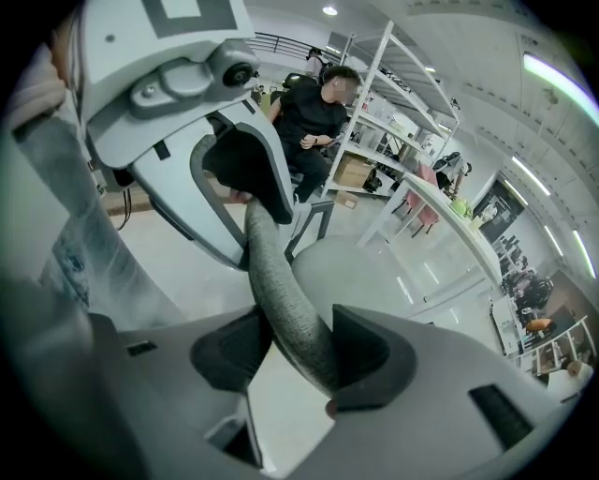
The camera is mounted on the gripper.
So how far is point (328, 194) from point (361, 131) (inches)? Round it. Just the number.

154

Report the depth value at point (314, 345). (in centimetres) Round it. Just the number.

8

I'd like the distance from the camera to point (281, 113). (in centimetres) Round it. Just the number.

97

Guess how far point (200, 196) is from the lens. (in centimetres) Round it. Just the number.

6

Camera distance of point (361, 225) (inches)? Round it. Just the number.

61

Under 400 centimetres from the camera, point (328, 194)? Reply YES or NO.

YES

